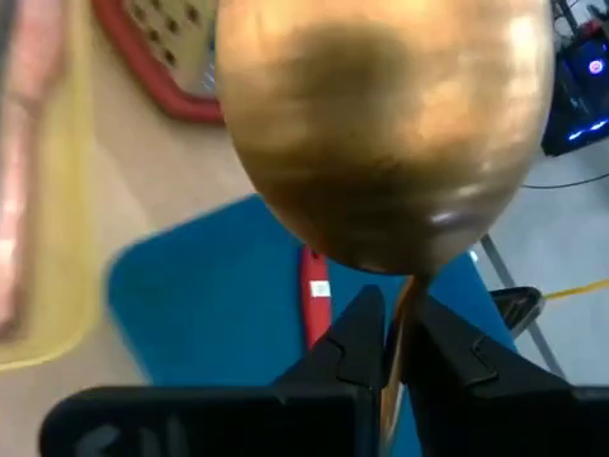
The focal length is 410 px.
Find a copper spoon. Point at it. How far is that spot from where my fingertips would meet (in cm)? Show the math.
Where the fingertips would meet: at (388, 300), depth ≈ 10.9 cm
Copper spoon: at (381, 127), depth ≈ 6.2 cm
Forward = object depth - fingertip depth = 6.2 - 10.9 = -4.7 cm
Right of the fingertips ≈ -0.6 cm
Down from the fingertips ≈ -3.4 cm
Total distance = √(forward² + right² + down²) = √((-4.7)² + (-0.6)² + (-3.4)²) = 5.8 cm
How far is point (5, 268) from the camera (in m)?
0.184
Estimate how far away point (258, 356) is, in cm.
23.6
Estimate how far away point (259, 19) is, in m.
0.061
